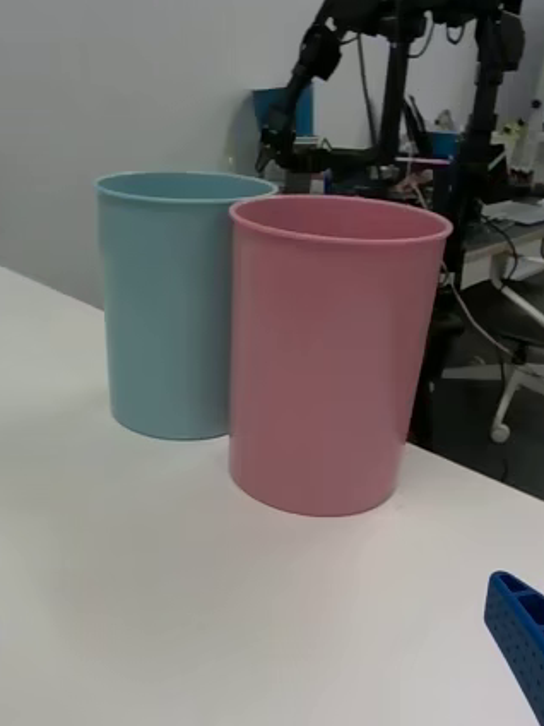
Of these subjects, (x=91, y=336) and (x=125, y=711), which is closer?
(x=125, y=711)

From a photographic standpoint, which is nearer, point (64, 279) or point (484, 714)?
point (484, 714)

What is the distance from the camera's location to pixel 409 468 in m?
0.609

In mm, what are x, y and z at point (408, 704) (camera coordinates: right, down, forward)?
(77, 194, 371)

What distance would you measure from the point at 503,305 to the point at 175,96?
1.292m

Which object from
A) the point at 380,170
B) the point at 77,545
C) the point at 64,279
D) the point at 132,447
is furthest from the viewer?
the point at 64,279

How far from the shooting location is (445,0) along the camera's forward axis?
3.083 ft

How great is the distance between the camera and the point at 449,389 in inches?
109.25

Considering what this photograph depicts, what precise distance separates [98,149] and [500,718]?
1729mm

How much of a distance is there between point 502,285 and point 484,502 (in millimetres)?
1954

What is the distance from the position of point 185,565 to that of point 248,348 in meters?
0.164

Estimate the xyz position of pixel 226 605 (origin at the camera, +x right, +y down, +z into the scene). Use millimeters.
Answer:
(-30, 160, 433)

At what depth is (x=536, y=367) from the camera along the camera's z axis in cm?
265.9

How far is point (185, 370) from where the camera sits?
23.55 inches

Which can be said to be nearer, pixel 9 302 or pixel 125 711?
pixel 125 711

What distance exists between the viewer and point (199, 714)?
353 millimetres

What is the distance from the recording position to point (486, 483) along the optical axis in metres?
0.595

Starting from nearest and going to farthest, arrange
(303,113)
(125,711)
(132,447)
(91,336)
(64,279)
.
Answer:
(125,711) < (132,447) < (91,336) < (64,279) < (303,113)

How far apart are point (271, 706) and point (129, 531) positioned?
18.5 centimetres

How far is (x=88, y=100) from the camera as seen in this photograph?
5.693 feet

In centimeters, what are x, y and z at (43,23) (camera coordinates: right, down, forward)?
(-53.5, -79.3, 158.7)

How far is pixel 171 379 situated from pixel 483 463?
184.8cm

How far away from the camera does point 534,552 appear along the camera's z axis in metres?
0.510
